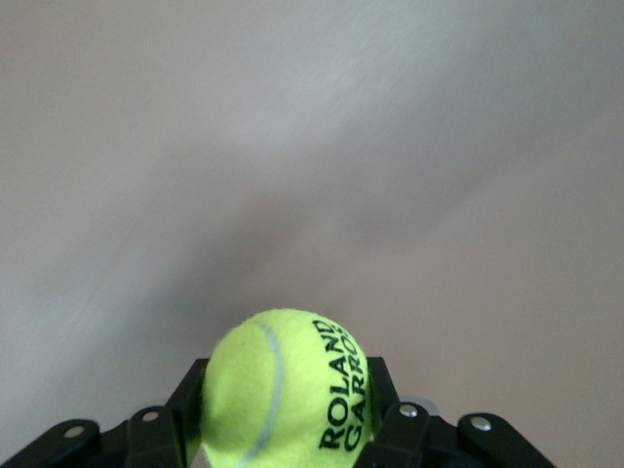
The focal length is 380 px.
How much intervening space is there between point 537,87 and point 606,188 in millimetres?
96

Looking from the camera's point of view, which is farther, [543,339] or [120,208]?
[543,339]

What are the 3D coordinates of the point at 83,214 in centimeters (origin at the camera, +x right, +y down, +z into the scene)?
(-15.7, -1.4, 25.5)

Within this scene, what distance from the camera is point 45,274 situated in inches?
10.31

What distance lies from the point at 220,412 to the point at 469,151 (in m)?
0.232

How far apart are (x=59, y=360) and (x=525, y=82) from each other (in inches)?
15.31

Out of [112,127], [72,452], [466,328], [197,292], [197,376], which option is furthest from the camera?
[466,328]

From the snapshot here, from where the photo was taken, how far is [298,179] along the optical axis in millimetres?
260

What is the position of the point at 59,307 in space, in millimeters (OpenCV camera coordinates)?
(-182, 52, 268)

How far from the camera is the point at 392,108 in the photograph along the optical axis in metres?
0.255

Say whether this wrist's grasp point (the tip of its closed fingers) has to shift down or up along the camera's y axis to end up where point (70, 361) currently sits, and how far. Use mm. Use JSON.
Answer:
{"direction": "down", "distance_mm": 34}

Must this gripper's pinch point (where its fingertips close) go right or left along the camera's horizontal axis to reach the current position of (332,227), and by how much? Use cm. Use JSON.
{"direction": "right", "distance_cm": 2.4}

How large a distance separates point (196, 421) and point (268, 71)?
206mm

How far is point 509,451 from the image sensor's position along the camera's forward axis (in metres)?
0.092

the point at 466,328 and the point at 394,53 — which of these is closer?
the point at 394,53

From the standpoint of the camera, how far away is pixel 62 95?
23.8 centimetres

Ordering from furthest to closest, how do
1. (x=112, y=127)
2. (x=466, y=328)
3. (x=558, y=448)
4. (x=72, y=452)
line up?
(x=558, y=448) → (x=466, y=328) → (x=112, y=127) → (x=72, y=452)

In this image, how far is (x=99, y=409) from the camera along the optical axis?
0.288m

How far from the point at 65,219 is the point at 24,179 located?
3.5 cm

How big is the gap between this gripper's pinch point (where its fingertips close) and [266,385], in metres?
0.042

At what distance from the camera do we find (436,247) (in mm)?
280

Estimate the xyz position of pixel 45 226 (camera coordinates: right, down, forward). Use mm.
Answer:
(-183, -6, 255)

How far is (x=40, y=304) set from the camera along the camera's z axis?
0.266 m

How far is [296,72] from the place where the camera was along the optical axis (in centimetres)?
24.5

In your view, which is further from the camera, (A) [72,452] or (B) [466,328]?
(B) [466,328]

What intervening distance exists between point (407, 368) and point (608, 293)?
0.173 meters

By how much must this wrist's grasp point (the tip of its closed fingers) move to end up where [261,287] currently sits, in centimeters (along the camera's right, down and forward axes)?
(-2.7, -2.2, 11.2)
